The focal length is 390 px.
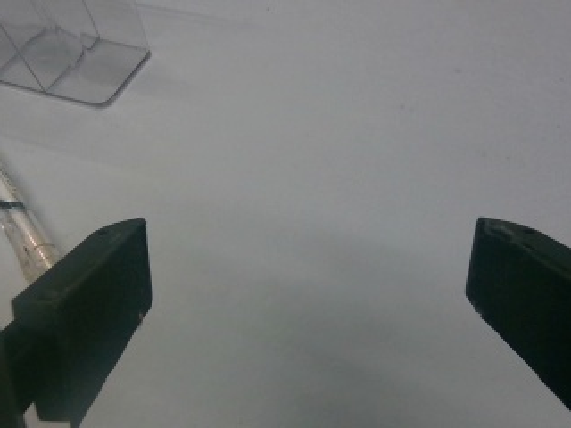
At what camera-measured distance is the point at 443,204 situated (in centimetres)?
19.2

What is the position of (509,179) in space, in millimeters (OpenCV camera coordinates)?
(114, -18, 201)

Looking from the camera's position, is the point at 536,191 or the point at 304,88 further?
the point at 304,88

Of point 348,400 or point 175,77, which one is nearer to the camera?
point 348,400

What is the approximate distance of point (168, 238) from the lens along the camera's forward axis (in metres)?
0.180

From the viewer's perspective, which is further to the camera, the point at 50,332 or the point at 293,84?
the point at 293,84

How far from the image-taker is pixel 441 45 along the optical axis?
258 millimetres

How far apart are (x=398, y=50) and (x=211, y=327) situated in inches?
8.25

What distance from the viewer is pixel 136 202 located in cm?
19.0

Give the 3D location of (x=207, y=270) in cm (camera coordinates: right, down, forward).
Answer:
(-3.5, 2.5, 17.2)

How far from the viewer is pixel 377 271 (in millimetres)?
172

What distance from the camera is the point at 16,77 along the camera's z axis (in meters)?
0.237

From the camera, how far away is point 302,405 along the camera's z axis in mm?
143

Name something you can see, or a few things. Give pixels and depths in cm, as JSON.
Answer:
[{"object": "pen", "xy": [2, 191], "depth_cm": 18.5}]

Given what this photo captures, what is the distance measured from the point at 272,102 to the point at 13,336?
19.3cm

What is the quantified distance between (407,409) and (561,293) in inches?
3.68

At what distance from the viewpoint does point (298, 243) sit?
17.9 centimetres
